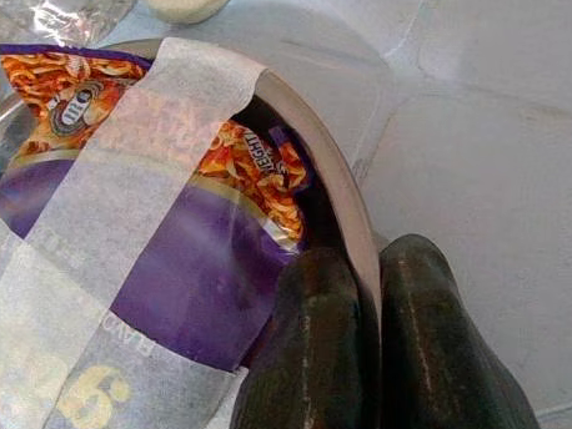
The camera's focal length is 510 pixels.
### Tell which is farther away: the spot at 73,271 or the spot at 486,9.
The spot at 486,9.

### hey which is further back, the spot at 197,80 or the spot at 189,16
The spot at 189,16.

### What's the depth to the spot at 491,127 (cm)? Round it. Say it as you would aloud.
Twelve centimetres.

